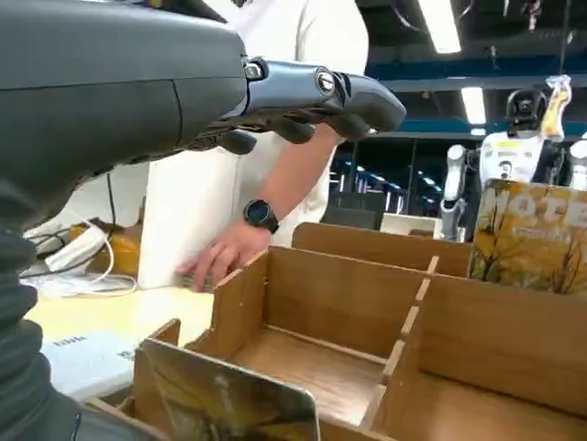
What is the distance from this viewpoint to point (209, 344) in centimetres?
20.3

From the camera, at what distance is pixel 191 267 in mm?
666

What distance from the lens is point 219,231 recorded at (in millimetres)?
736

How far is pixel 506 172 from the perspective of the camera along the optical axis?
2053 mm
